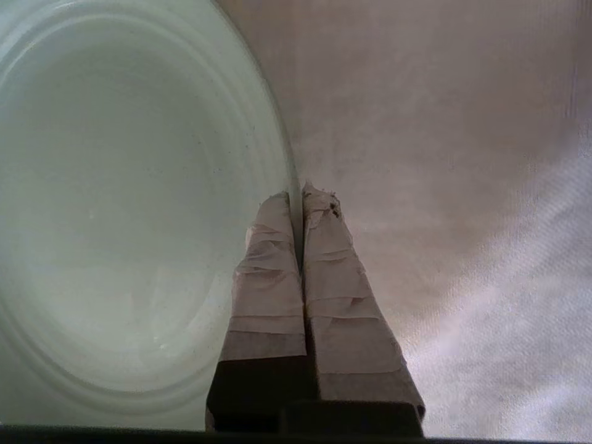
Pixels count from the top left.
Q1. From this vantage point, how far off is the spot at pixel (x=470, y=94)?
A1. roughly 11.2 cm

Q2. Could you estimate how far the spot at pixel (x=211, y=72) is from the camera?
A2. roughly 14.4 cm

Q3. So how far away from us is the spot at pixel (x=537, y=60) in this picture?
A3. roughly 10.6 cm

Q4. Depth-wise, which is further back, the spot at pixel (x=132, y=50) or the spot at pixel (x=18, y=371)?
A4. the spot at pixel (x=18, y=371)

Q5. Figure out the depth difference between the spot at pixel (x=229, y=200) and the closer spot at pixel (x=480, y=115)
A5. roughly 4.5 cm

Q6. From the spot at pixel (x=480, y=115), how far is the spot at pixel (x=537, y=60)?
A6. roughly 1.8 cm

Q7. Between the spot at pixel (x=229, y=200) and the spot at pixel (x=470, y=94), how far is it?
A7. roughly 9.0 cm

